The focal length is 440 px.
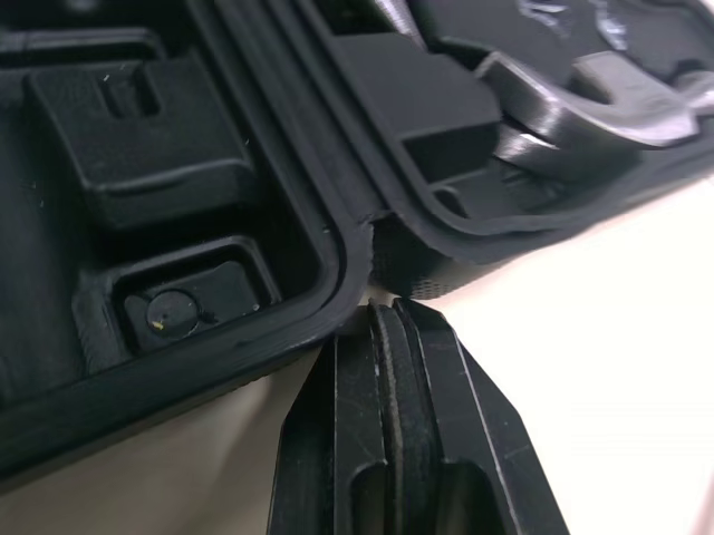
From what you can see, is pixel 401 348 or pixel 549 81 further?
pixel 549 81

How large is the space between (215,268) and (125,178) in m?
0.024

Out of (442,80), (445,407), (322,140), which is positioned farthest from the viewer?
(442,80)

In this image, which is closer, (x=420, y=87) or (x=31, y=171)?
(x=31, y=171)

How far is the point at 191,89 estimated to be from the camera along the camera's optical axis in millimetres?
85

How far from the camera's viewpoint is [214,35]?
0.291 feet

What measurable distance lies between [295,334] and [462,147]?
0.220ft

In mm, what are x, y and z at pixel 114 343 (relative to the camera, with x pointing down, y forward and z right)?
(13, 76, -43)

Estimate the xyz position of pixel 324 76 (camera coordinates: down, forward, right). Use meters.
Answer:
(-0.040, 0.090, -0.007)

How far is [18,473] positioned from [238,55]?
7.8 centimetres

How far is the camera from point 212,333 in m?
0.059

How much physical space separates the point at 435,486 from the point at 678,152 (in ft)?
0.394

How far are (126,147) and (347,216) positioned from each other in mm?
40

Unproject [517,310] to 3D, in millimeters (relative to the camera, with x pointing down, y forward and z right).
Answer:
(11, 115, 42)

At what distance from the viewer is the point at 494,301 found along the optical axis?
0.114 m

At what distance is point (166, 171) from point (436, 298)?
0.218 feet

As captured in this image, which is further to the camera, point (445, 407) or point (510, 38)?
point (510, 38)

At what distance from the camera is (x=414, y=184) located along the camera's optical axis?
7.9 cm

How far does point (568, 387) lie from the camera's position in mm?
109

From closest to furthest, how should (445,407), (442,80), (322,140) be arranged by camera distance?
(445,407), (322,140), (442,80)

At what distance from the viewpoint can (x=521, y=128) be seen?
116mm

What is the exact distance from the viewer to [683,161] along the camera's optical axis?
0.395ft

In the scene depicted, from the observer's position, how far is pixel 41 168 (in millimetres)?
78
